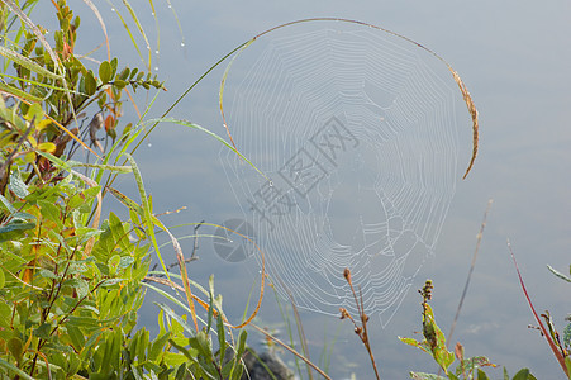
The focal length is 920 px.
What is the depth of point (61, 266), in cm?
108.9
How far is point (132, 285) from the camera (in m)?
1.15
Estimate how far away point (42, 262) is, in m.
1.17
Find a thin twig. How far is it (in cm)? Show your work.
Location: (470, 271)
Edge pixels: (447, 347), (491, 199)
Size in pixels = sqrt((491 - 447)^2 + (347 - 199)^2) = 154 px
Actual size: about 18.0 cm
Depth = focal length * actual size / size in pixels = 920 * 18.0 / 154 = 107.5 cm
